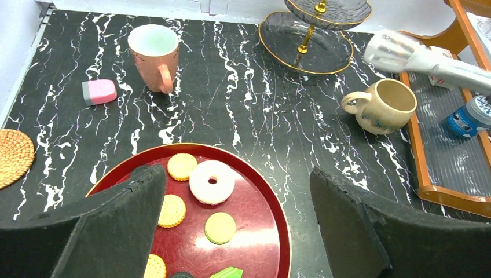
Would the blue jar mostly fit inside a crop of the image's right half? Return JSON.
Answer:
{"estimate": "yes"}
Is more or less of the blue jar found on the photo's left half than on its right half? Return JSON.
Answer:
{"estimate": "less"}
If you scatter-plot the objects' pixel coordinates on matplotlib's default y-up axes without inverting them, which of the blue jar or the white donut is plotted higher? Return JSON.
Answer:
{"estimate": "the white donut"}
